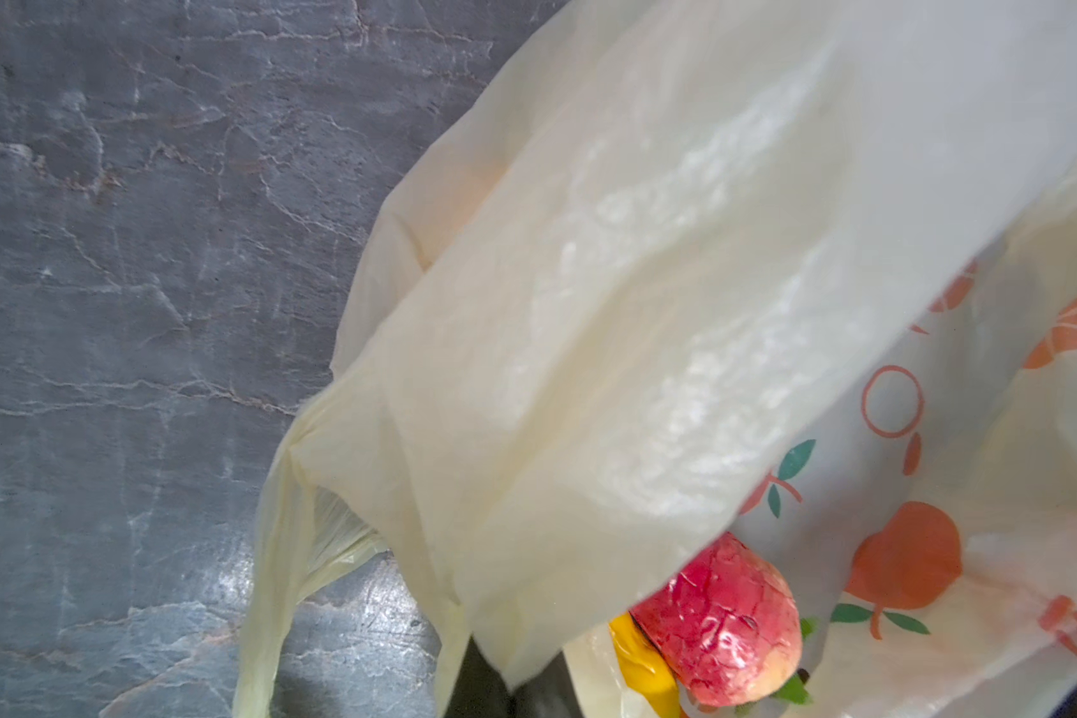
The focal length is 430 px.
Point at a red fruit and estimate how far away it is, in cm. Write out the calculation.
Pixel: (721, 620)
Edge pixels: (673, 672), (786, 584)
Apparent size = sqrt((786 - 673)^2 + (672 - 584)^2) = 143 px
True size ≈ 4.4 cm
Depth = focal length * true size / apparent size = 430 * 4.4 / 143 = 13.2 cm
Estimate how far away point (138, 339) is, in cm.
12.5
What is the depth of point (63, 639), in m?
0.120
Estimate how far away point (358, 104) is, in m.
0.143
